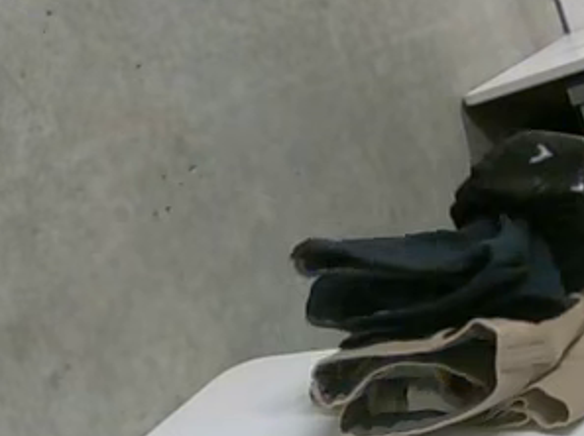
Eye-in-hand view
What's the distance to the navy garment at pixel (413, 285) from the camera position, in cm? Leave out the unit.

58.7

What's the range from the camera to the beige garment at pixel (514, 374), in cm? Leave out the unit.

50.7

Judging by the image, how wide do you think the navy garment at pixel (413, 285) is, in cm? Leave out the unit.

7.4

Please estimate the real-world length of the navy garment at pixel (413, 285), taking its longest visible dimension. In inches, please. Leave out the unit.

7.7

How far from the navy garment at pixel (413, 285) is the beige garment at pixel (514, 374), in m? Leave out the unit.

0.108

